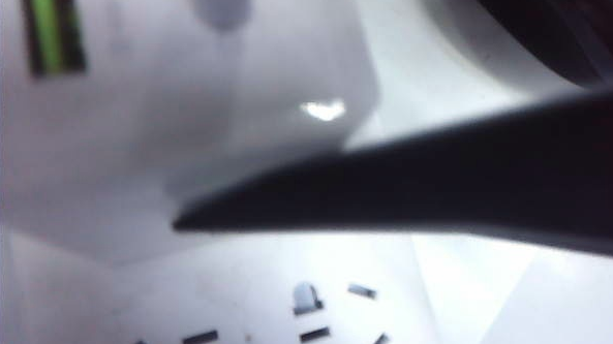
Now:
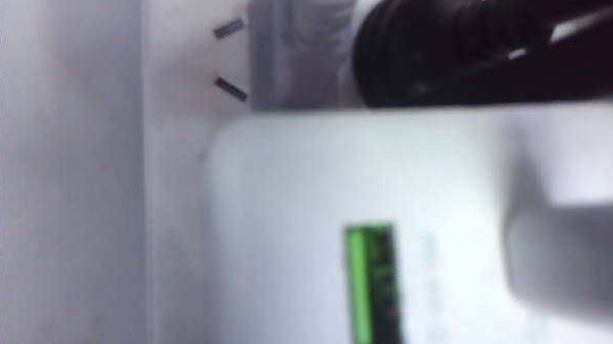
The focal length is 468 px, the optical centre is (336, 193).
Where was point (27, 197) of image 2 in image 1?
out of view
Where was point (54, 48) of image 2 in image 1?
out of view
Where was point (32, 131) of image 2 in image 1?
out of view
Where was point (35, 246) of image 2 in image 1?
out of view
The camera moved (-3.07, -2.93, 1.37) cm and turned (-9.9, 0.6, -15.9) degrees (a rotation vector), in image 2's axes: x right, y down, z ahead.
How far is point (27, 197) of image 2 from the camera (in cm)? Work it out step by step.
Same point in image 1: out of view, so can't triangulate
Depth ~ 10.1 cm
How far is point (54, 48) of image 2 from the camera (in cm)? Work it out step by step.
Same point in image 1: out of view, so can't triangulate
Depth ~ 10.3 cm
